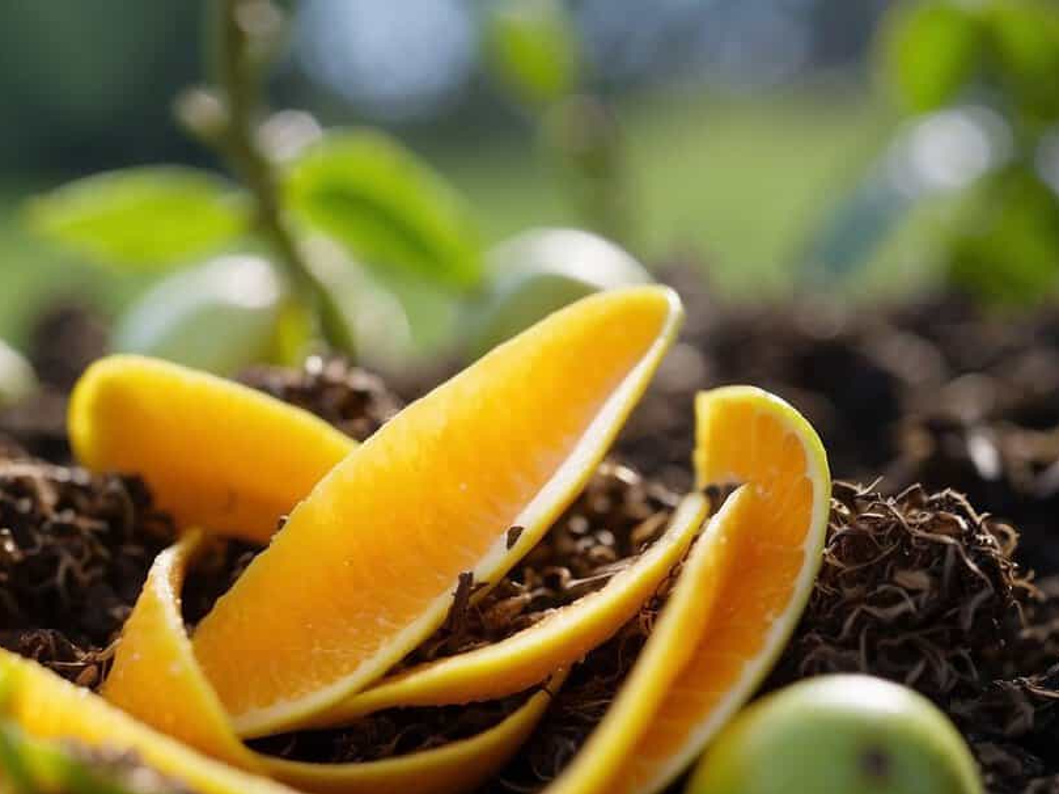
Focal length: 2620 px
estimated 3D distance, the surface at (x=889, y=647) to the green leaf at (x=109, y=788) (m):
0.116
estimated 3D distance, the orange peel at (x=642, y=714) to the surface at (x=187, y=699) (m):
0.061
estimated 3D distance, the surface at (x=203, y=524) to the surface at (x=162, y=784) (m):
0.099
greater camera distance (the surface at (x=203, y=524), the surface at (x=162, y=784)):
surface at (x=203, y=524)
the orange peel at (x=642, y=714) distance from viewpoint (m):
0.345
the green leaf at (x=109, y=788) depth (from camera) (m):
0.329
